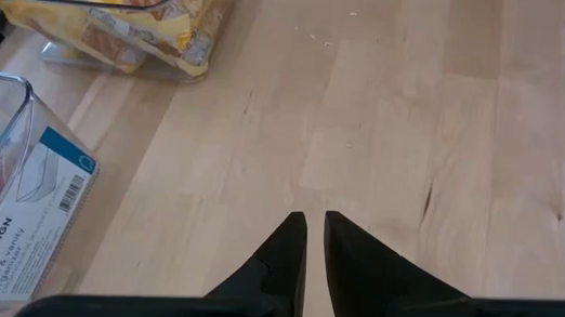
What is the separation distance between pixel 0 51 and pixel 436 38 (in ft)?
1.533

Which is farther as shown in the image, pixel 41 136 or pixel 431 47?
pixel 431 47

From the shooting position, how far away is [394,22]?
1.128 feet

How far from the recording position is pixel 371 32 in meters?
0.341

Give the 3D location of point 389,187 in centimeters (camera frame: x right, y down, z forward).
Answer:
(8.2, 2.3, 27.1)

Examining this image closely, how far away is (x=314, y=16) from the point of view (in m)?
0.359

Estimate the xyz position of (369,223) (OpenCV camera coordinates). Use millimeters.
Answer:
(65, 48, 261)

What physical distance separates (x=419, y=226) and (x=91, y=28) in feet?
1.053

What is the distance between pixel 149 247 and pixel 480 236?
0.246 m

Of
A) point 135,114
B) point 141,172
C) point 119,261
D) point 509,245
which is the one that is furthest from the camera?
point 135,114

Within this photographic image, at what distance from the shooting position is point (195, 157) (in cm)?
30.2

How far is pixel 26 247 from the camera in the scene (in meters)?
0.224

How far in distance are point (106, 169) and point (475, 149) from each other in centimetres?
31.0

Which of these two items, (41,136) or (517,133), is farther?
(517,133)

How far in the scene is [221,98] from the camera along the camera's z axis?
0.326 metres

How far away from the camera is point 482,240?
0.246m

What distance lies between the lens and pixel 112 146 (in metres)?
0.316

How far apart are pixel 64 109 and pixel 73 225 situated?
0.410 feet

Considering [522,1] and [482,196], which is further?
[522,1]

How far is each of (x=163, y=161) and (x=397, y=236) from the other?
201 millimetres

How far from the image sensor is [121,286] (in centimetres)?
26.0

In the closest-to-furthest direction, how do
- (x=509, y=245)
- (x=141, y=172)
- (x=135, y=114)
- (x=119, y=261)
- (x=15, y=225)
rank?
(x=15, y=225) < (x=509, y=245) < (x=119, y=261) < (x=141, y=172) < (x=135, y=114)

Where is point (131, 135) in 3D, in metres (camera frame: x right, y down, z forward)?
(-0.138, -0.021, 0.319)
